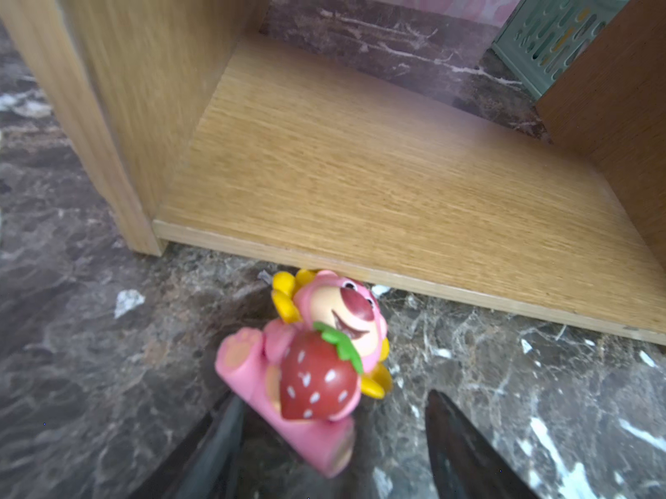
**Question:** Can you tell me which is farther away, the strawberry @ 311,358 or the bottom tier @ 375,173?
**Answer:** The bottom tier.

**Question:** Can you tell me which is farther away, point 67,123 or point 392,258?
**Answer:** Point 392,258.

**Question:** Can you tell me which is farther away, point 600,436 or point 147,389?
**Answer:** Point 600,436.

